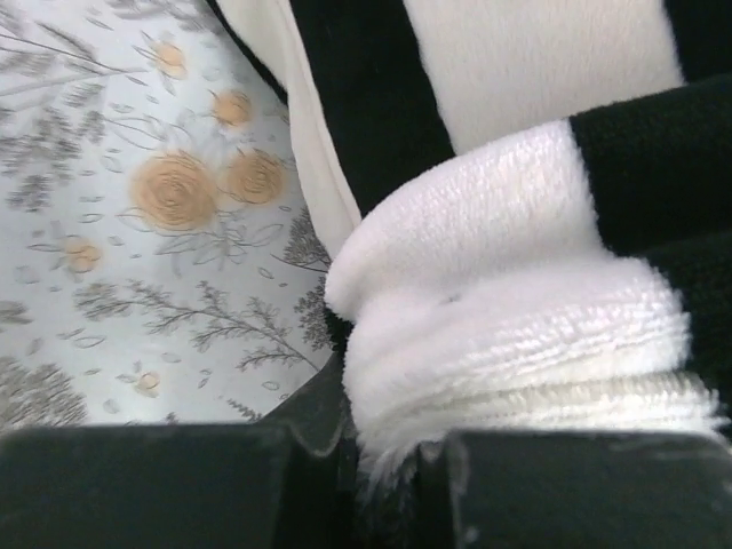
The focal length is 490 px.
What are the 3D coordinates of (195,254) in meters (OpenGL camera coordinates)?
(-0.086, 0.010, -0.253)

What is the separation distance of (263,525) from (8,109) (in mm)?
264

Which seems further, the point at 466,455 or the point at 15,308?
the point at 15,308

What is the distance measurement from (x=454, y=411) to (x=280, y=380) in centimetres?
19.6

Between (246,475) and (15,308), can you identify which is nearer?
(246,475)

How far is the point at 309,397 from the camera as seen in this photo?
9.6 cm

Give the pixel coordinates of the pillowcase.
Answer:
(522,332)

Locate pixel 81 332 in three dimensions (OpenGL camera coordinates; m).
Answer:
(-0.130, -0.027, -0.231)

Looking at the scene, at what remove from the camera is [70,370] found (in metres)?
0.23

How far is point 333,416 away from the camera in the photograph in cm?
8.2

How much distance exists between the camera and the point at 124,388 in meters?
0.23

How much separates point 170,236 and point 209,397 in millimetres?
83

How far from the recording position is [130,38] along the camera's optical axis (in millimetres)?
250

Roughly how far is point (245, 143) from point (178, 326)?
0.10m

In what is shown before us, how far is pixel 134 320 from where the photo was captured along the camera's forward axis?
239 millimetres

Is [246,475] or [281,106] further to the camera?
[281,106]

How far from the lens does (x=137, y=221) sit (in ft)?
0.80

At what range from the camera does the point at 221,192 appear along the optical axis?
0.854ft
